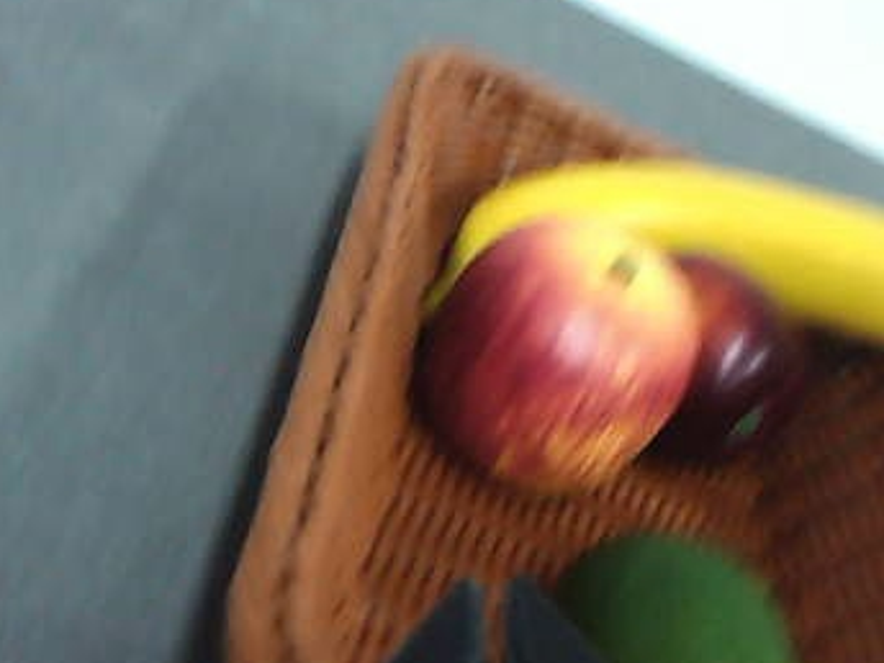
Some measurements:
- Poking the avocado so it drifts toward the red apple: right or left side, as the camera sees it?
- right
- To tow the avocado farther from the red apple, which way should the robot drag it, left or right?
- right
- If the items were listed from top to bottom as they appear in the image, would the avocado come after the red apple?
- yes
